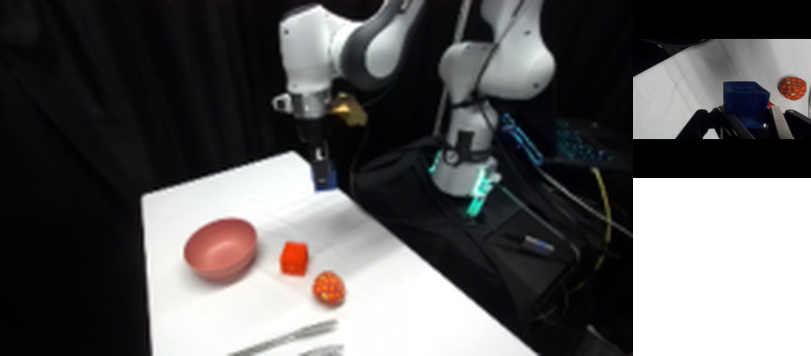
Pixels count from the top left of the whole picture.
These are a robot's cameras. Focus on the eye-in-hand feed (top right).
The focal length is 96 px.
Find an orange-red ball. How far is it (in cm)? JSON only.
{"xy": [792, 87], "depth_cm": 28.1}
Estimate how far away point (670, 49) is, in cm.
30.0
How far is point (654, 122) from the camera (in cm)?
35.5
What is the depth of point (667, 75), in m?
0.32
